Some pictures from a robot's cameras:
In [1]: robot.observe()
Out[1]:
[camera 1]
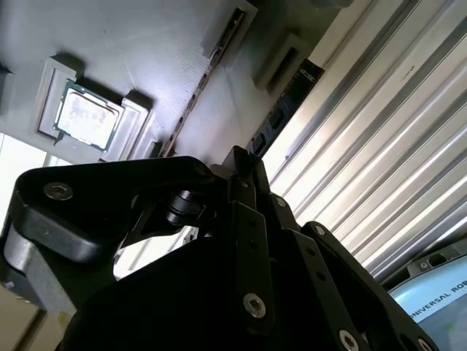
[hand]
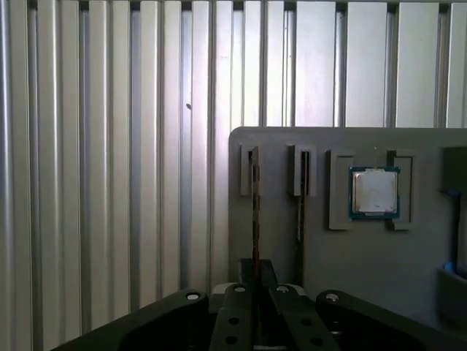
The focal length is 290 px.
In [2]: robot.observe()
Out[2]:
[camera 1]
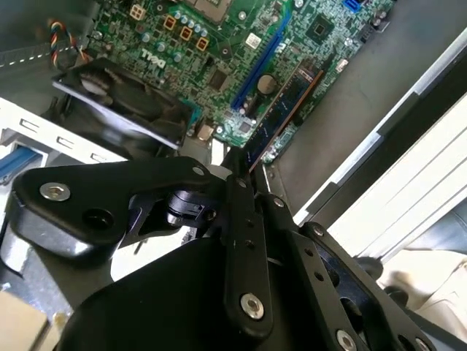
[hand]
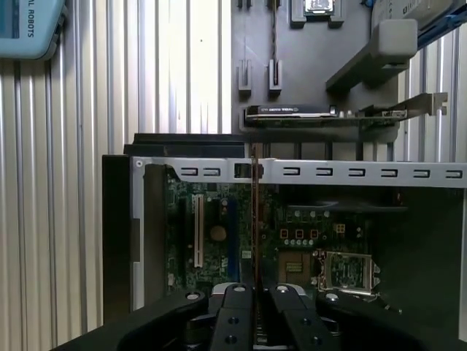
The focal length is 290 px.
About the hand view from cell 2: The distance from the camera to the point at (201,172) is 194 mm.
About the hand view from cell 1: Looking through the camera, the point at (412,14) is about 217 mm away.
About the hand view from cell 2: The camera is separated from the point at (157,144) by 224 mm.
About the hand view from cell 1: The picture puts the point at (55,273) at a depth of 227 mm.
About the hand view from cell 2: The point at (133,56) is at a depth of 359 mm.
